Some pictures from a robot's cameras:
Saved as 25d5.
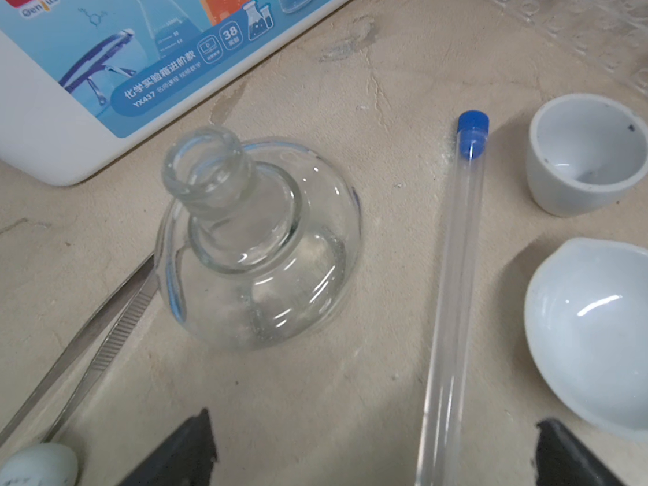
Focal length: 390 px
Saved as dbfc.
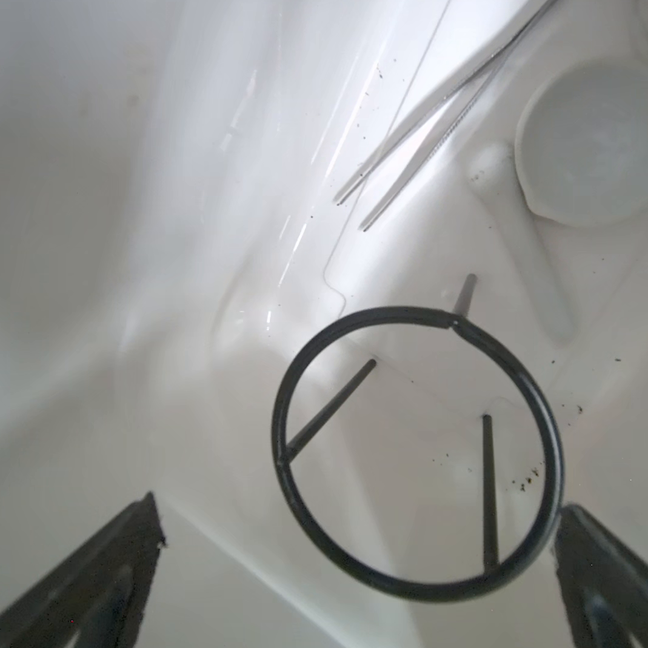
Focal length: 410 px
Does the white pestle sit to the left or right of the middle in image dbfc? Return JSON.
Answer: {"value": "right"}
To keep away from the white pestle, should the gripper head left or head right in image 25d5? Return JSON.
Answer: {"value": "right"}
